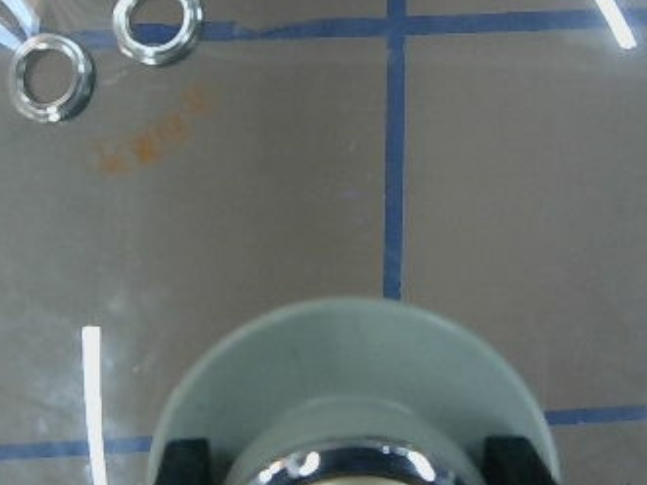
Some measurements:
the spot at pixel (407, 147) or the spot at pixel (174, 81) in front: spot at pixel (174, 81)
the spot at pixel (638, 276) depth (millimeters): 487
farther from lens, the spot at pixel (550, 452) or the spot at pixel (626, 431): spot at pixel (626, 431)
Euclidean the spot at pixel (638, 276)–the spot at pixel (626, 431) (millimeters): 83
d(the spot at pixel (550, 452), the spot at pixel (407, 147)) (millimeters): 326
depth of the spot at pixel (370, 354) (millimeters): 159
